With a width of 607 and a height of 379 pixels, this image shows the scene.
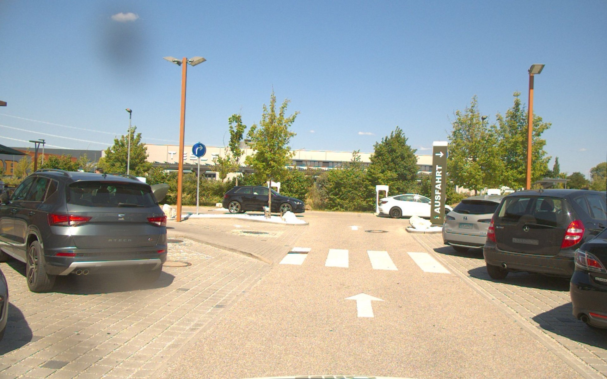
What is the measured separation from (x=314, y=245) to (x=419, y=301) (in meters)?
6.91

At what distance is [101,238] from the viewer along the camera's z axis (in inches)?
267

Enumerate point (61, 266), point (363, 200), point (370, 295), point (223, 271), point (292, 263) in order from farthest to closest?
point (363, 200) > point (292, 263) > point (223, 271) > point (370, 295) > point (61, 266)

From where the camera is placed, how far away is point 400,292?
7.72 metres

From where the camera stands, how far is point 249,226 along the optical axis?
18.7 meters

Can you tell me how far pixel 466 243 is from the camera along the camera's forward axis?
12.0 meters

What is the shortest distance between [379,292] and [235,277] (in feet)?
8.89

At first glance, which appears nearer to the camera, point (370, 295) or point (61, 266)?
point (61, 266)

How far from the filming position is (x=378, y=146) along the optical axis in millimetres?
38369

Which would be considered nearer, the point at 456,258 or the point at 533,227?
the point at 533,227

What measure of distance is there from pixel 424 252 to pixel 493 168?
8.69 metres

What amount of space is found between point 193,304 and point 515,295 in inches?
185

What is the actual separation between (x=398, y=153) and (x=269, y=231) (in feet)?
71.0

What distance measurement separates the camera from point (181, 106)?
19050 millimetres

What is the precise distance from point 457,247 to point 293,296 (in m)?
6.90

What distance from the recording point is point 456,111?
20327mm

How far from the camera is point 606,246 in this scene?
17.0 ft

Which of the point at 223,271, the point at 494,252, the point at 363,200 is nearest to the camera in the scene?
the point at 494,252

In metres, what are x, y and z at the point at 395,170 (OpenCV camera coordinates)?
(6.31, -1.12, 37.20)

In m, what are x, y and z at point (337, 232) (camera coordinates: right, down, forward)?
(0.97, 1.48, 17.09)

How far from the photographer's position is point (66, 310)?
608 cm

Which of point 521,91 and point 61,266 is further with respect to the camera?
point 521,91

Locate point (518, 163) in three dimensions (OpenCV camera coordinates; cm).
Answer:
(825, -88, 2001)
